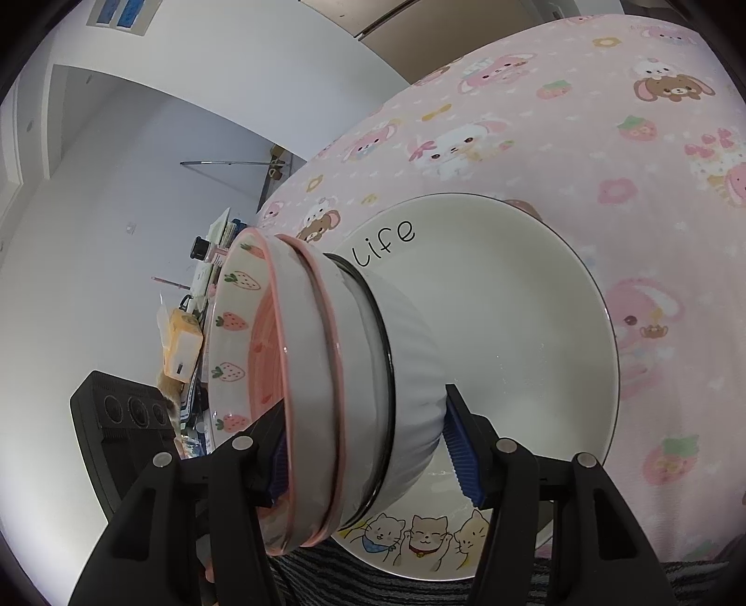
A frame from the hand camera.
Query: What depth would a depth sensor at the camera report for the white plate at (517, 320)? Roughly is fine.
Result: 132 mm.
